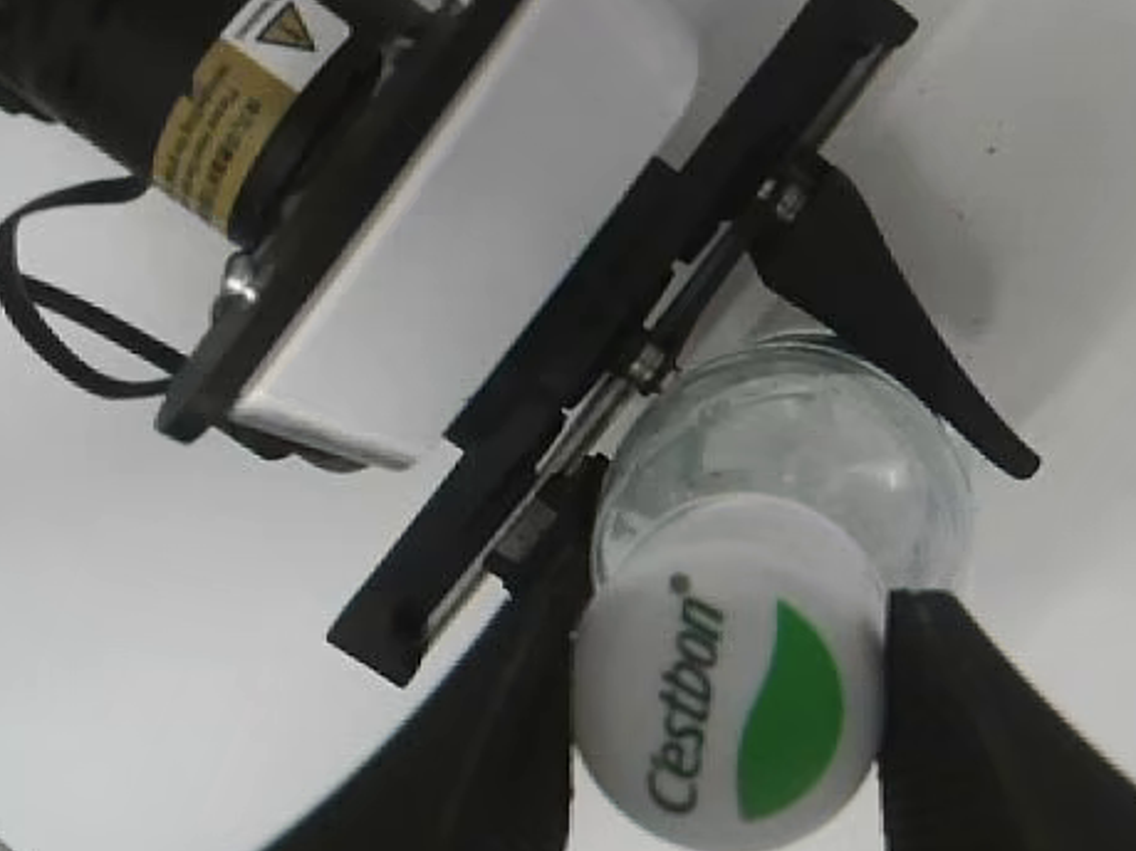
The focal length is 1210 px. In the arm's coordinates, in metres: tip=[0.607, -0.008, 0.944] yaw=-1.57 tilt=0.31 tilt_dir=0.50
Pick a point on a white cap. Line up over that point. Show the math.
White cap: pixel (731, 708)
Where the gripper would land: (732, 681)
Offset right in the picture ≈ 0.002 m
Offset up in the picture ≈ 0.005 m (measured in the arm's xy plane; from this camera angle, the point appears below the landing spot)
Picture right, in the arm's axes = (cos(yaw), sin(yaw)) = (cos(-1.57), sin(-1.57)) = (0.001, -1.000)
Picture up, in the arm's axes = (-sin(yaw), cos(yaw)) = (1.000, 0.001)
Move = offset right × picture right + offset up × picture up = 0.002 × (0.001, -1.000) + 0.005 × (1.000, 0.001) = (0.005, -0.002) m
New position = tip + move = (0.607, -0.008) + (0.005, -0.002) = (0.612, -0.010) m
Distance to move = √(0.005² + (-0.002)²) = 0.005 m
Lined up before moving (within 0.02 m)? 0.005 < 0.02, so yes
